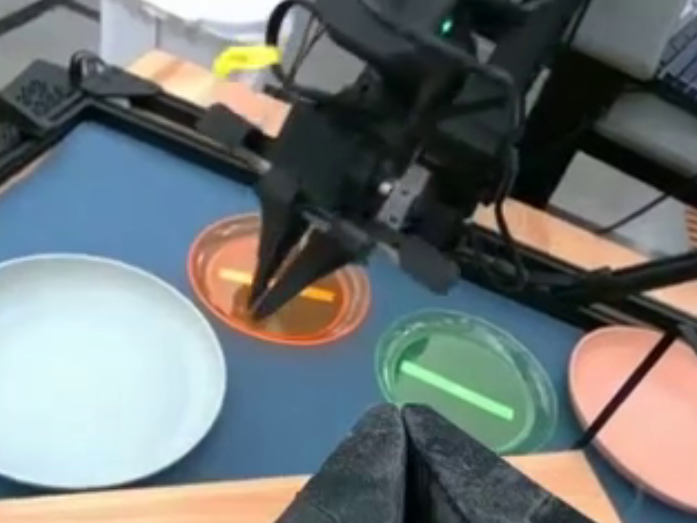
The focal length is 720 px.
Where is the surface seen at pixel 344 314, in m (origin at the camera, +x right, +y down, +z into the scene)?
(-0.004, 0.046, 0.610)

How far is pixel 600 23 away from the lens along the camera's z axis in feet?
3.059

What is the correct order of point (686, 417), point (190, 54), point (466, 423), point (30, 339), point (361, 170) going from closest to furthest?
1. point (361, 170)
2. point (30, 339)
3. point (466, 423)
4. point (686, 417)
5. point (190, 54)

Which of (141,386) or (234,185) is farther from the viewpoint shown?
(234,185)

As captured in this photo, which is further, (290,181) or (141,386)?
(141,386)

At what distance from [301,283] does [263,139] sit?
0.098 meters

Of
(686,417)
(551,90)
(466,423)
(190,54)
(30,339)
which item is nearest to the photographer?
(30,339)

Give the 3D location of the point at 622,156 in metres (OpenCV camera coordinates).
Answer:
(0.349, -0.132, 0.932)

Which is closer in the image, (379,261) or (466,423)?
(466,423)

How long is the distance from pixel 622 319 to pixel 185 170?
449mm

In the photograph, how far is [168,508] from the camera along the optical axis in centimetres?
39.3

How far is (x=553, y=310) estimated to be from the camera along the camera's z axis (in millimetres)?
699

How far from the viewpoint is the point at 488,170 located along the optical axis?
0.653 metres

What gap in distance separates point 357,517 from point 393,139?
0.358 m

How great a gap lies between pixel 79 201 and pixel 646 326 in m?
0.549

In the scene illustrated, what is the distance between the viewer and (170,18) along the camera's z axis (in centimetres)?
147.6

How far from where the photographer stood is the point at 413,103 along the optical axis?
1.348 feet

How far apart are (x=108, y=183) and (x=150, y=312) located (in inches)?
6.86

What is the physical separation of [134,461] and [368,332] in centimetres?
23.4

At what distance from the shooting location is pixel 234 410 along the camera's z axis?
0.508 meters

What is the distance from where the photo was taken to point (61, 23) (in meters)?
2.349

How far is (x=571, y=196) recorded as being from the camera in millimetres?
995

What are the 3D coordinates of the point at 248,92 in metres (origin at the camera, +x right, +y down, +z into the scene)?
(-0.113, -0.188, 0.822)
